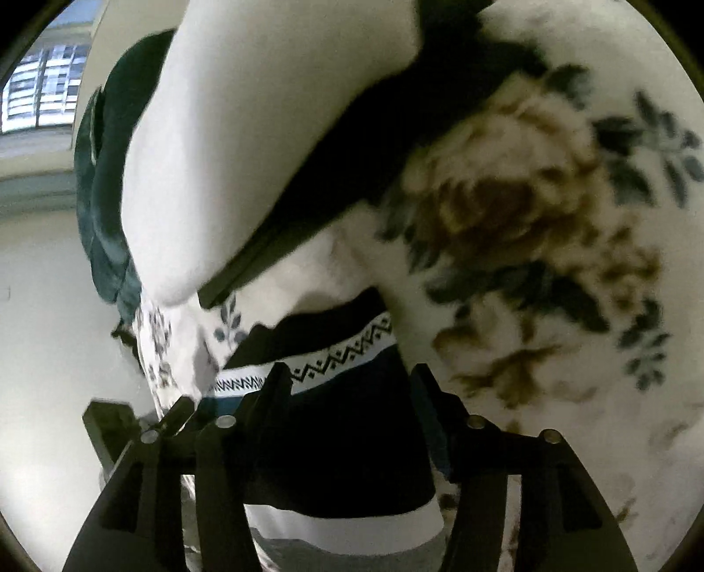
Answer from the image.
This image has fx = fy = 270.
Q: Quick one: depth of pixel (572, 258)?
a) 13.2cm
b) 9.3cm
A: b)
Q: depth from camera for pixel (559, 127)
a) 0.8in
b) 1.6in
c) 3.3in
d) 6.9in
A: c)
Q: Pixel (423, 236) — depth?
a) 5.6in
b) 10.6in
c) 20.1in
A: a)
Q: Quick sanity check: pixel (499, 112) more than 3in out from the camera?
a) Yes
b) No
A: a)
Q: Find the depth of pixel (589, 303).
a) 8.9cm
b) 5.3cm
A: a)
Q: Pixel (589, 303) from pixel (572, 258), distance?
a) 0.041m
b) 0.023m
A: b)
